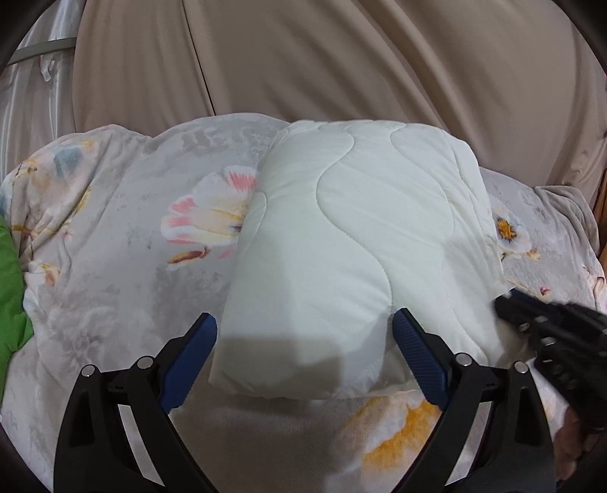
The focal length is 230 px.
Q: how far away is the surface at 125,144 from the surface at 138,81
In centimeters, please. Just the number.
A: 15.6
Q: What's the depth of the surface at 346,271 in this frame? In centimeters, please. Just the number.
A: 12.3
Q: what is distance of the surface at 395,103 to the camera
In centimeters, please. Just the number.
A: 38.1
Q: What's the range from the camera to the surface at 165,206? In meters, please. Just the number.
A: 0.319
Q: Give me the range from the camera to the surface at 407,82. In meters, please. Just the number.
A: 0.335
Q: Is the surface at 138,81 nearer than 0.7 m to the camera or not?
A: yes
